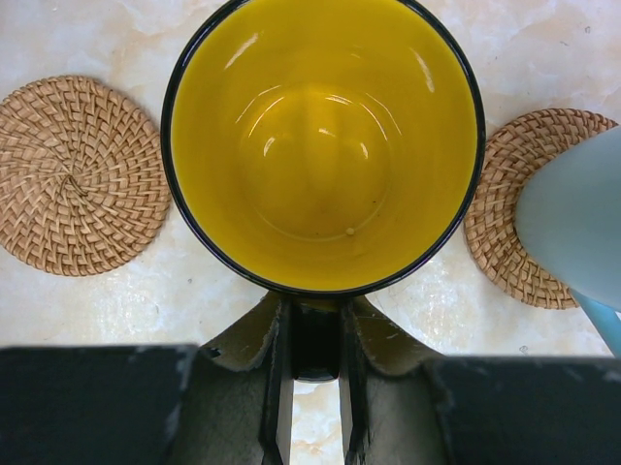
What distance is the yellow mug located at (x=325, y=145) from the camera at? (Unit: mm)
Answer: 139 millimeters or so.
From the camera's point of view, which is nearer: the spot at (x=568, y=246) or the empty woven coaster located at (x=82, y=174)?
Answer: Closer: the spot at (x=568, y=246)
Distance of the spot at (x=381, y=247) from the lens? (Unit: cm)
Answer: I'd say 11.9 centimeters.
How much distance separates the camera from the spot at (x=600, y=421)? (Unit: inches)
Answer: It's 1.2 inches away.
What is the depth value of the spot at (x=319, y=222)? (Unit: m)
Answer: The spot at (x=319, y=222) sits about 0.142 meters away.
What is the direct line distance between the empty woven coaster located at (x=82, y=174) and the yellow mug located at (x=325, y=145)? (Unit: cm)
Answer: That's roughly 12.8 centimeters.
